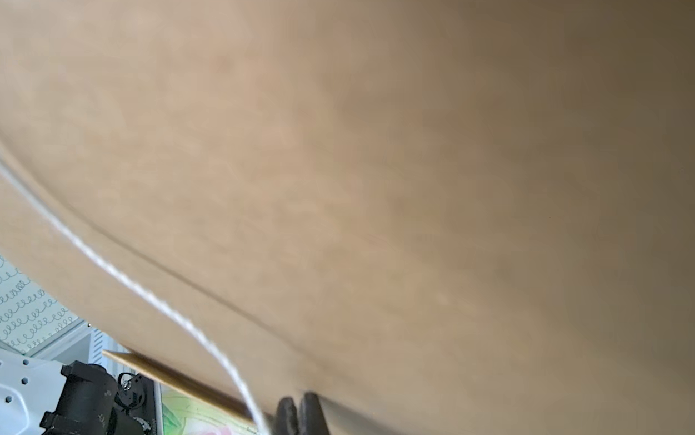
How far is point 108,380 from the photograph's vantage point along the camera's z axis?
385 mm

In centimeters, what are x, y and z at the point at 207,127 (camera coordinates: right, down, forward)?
(-1.6, -1.0, 4.0)

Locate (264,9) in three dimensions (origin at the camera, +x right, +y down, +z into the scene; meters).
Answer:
(-0.008, -0.018, 0.033)

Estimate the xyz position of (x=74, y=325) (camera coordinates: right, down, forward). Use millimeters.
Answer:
(-525, 192, 652)

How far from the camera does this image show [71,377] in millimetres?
354

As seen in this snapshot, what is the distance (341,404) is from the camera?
0.097 meters

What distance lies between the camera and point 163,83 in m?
0.038

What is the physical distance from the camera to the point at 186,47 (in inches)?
1.39

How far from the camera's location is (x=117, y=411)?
1.360 ft

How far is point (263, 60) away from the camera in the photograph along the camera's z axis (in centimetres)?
3.5

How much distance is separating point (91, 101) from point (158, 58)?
13mm

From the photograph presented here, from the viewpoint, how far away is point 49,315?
2.051 ft

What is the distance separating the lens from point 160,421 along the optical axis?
0.471 m

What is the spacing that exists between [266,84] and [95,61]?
0.020m
